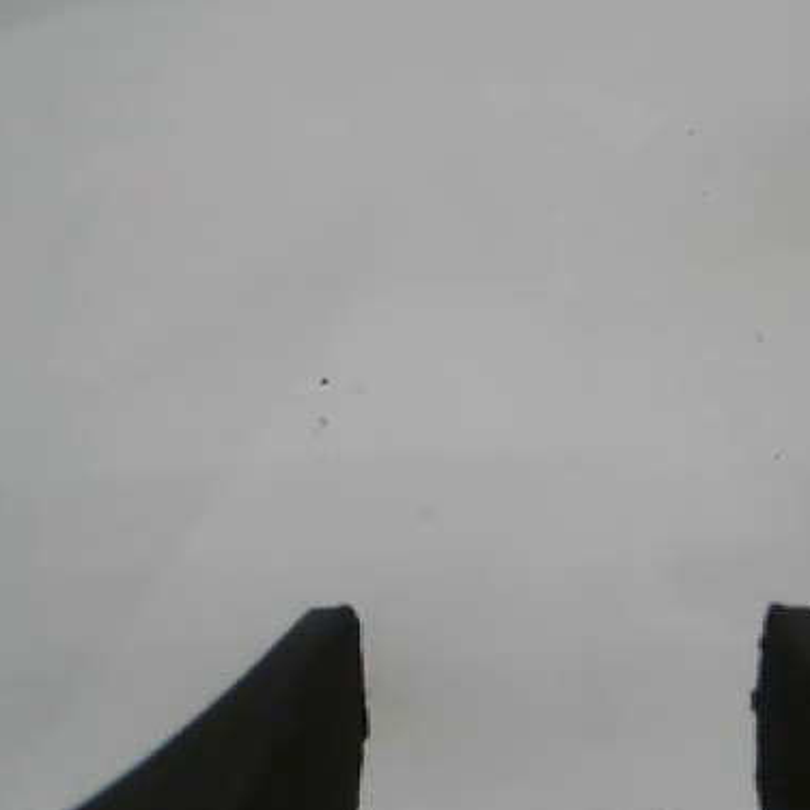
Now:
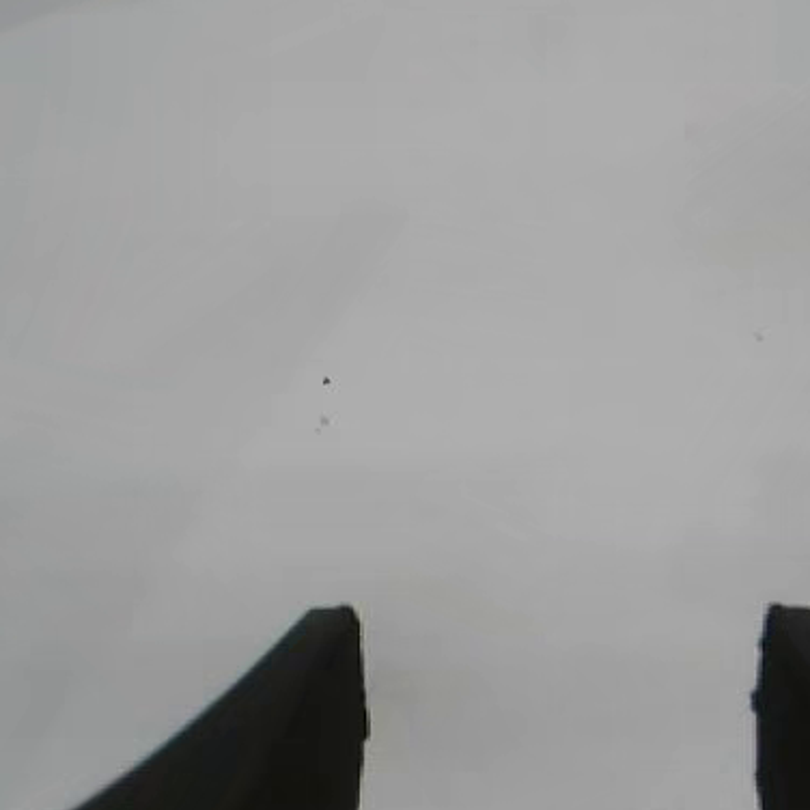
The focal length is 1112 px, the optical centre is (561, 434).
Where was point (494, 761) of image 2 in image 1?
[494, 763]
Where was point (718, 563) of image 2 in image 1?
[718, 564]
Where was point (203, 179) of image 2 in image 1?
[201, 180]
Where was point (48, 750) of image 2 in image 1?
[47, 753]
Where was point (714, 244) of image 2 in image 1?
[713, 244]
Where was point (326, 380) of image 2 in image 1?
[324, 380]
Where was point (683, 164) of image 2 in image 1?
[683, 164]
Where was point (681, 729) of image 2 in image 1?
[681, 731]
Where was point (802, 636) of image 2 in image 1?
on the gripper
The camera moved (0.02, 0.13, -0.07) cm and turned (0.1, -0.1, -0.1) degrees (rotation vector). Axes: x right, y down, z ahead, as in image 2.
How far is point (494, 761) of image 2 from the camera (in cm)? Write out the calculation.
Match in image 1: (494, 763)
Lens distortion: small
Corrected for the turn = (494, 763) rotated by (-0.1, 0.1, 0.1) degrees = (495, 765)
Disparity in y = 765 - 761 = 4 px, too small to triangulate
Depth ≈ 34.3 cm
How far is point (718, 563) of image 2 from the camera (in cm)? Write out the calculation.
Match in image 1: (718, 564)
Lens distortion: small
Corrected for the turn = (718, 564) rotated by (-0.1, 0.1, 0.1) degrees = (720, 566)
Disparity in y = 566 - 563 = 3 px, too small to triangulate
Depth ≈ 38.1 cm
